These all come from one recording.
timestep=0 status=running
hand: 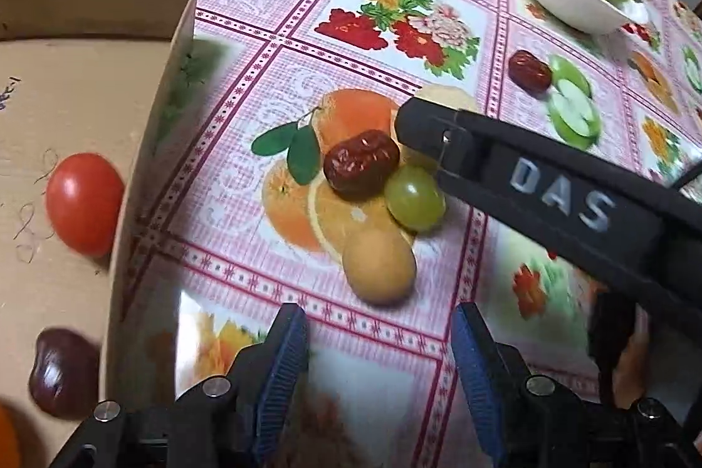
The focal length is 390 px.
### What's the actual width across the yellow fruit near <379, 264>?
~2.6 cm

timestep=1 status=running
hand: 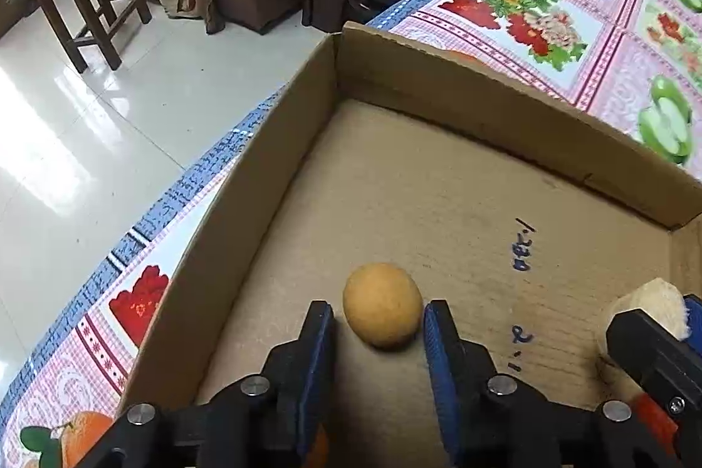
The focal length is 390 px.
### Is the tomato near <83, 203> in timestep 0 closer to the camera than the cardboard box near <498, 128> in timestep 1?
yes

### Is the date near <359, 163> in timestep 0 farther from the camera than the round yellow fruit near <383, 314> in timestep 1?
yes

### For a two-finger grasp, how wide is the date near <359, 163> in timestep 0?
~3.1 cm

